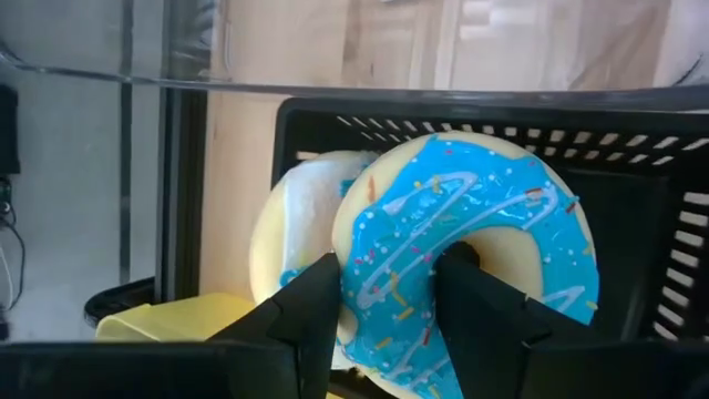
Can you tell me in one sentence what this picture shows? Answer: A black gripper reaches over a toy-like donut with blue icing and sprinkles, with another donut-like item beside it and a black slotted basket underneath.
What's the range from the camera to pixel column 188, row 188? Answer: Depth: 228 mm.
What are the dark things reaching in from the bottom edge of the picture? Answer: Gripper fingers
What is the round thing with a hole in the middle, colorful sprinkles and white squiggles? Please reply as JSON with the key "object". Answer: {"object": "donut"}
